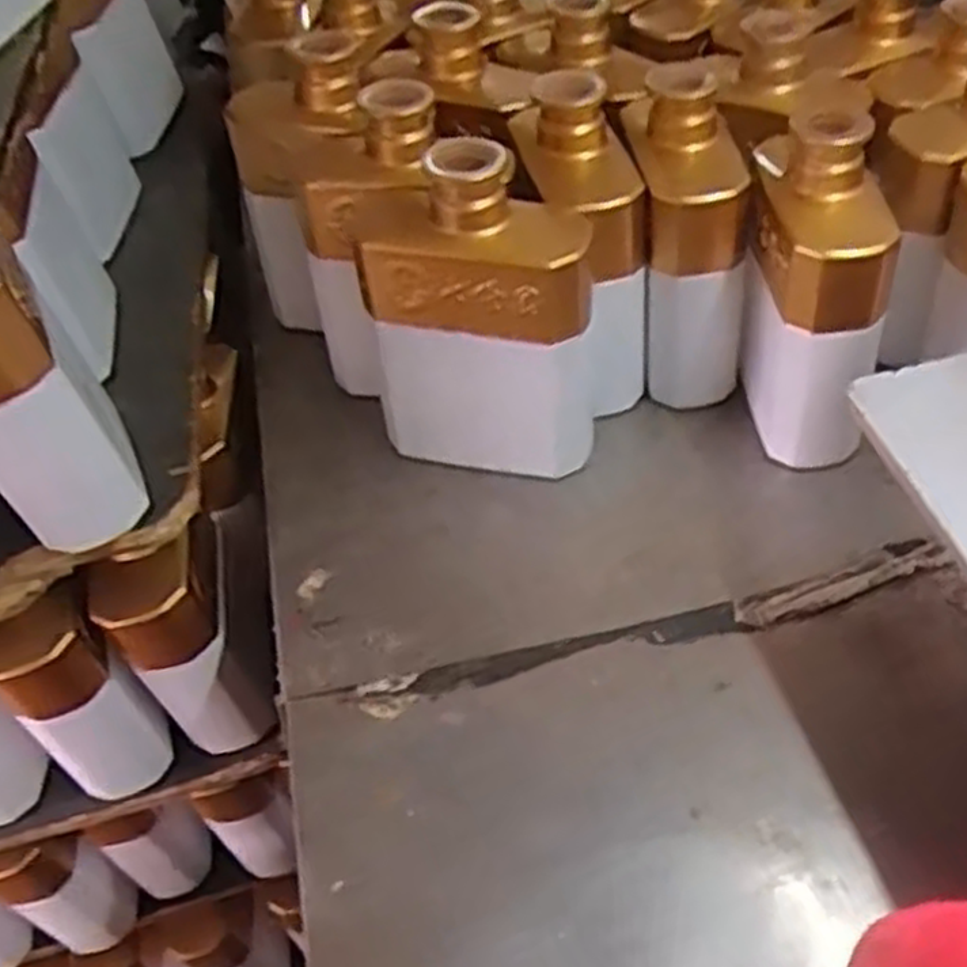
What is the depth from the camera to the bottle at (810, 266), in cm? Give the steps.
Edges: (833, 106), (808, 469)
Actual size across the view ≈ 18.8 cm
Apparent size = √((833 − 808)² + (469 − 106)²) = 364 px
Focal length ≈ 1000 px
Depth = focal length × actual size ÷ apparent size = 1000 × 18.8 ÷ 364 = 51.6 cm
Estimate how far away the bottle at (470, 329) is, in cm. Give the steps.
Edges: (470, 138), (470, 469)
Actual size across the view ≈ 17.0 cm
Apparent size = 469 − 138 = 331 px
Depth = focal length × actual size ÷ apparent size = 1000 × 17.0 ÷ 331 = 51.4 cm
